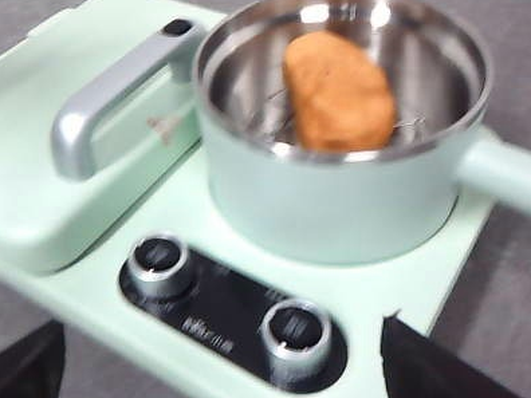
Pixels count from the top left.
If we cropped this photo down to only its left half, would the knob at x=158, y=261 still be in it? yes
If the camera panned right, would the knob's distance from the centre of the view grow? yes
